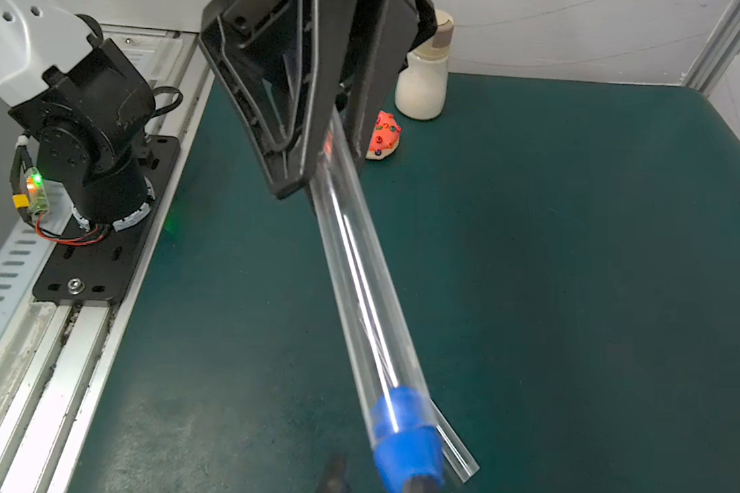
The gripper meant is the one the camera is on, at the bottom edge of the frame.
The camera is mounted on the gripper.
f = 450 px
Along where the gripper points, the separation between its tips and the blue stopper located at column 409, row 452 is 0.009m.
